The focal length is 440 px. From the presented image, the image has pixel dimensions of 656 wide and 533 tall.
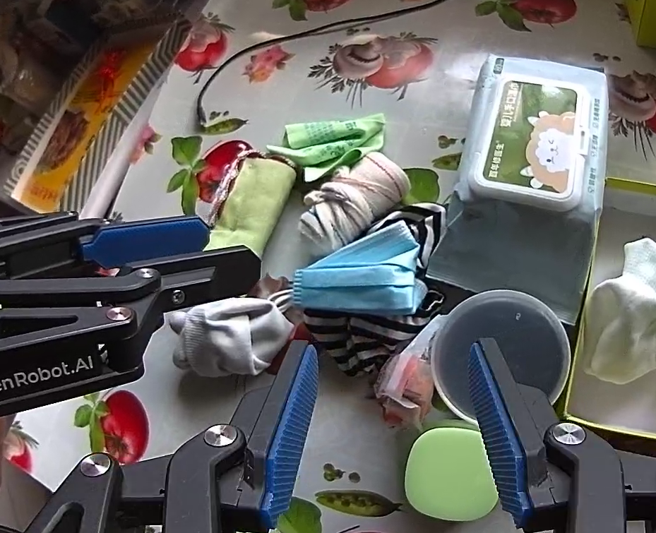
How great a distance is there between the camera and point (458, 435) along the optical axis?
193 millimetres

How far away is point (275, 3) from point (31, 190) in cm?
45.6

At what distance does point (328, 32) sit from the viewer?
0.417m

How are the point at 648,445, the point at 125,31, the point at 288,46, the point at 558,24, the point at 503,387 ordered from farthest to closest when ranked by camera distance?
the point at 125,31 → the point at 288,46 → the point at 558,24 → the point at 648,445 → the point at 503,387

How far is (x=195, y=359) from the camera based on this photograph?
0.299 meters

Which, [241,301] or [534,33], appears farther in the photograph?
[534,33]

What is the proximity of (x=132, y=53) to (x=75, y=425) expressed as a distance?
52.2 cm

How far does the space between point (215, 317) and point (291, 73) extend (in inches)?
10.42

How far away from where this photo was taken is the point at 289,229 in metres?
0.344

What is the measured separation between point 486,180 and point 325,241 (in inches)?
4.47

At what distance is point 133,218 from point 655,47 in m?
0.544

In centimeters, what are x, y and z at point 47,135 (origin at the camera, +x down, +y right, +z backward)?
(-20.2, -47.3, -58.8)

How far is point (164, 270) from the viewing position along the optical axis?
14.1cm

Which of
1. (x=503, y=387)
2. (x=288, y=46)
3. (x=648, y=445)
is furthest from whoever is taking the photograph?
(x=288, y=46)

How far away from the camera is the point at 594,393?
218 mm

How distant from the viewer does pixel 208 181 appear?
39.9 centimetres

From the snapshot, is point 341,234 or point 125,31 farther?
point 125,31

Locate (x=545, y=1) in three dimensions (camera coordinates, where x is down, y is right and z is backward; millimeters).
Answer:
(-265, 210, -334)

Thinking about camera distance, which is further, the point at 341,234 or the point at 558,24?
the point at 558,24

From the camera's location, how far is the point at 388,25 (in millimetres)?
389

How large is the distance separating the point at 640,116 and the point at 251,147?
1.126 ft

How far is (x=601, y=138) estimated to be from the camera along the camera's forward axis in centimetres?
21.3

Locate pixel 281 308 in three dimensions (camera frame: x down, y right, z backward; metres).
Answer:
(0.030, -0.034, -0.310)
